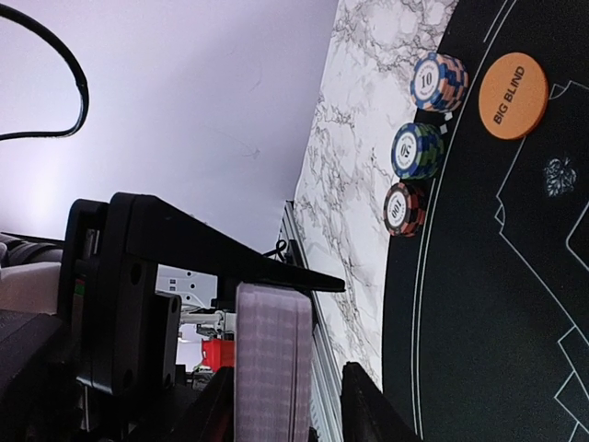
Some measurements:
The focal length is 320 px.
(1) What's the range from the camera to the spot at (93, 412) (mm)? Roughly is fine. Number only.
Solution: 90
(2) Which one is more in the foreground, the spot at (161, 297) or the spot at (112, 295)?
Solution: spot at (112, 295)
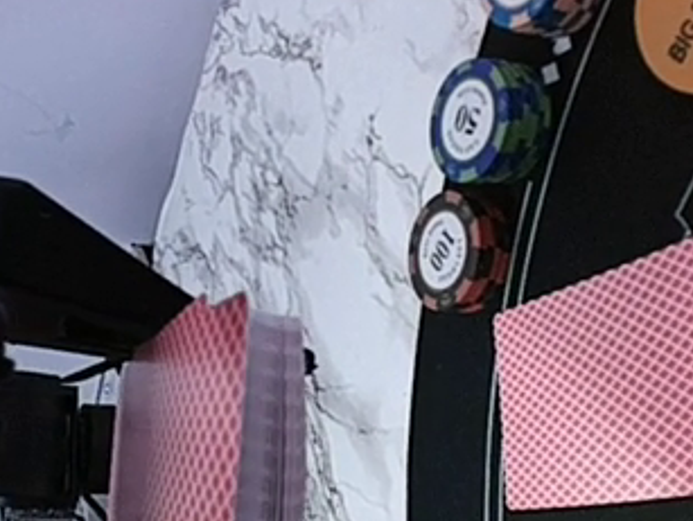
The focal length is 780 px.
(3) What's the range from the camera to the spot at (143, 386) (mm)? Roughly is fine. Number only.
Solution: 158
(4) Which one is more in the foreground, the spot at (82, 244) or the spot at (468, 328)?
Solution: spot at (82, 244)
